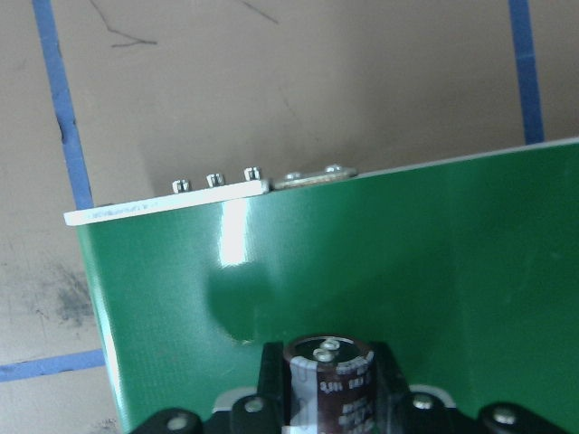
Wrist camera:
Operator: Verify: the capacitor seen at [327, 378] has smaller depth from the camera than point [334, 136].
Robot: yes
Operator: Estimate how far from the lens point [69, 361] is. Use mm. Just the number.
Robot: 241
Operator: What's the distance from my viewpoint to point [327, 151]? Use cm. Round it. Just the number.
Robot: 22
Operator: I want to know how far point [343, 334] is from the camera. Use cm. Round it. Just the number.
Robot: 16
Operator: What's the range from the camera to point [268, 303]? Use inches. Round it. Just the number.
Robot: 6
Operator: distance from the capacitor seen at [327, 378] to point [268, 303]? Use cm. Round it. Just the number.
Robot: 4
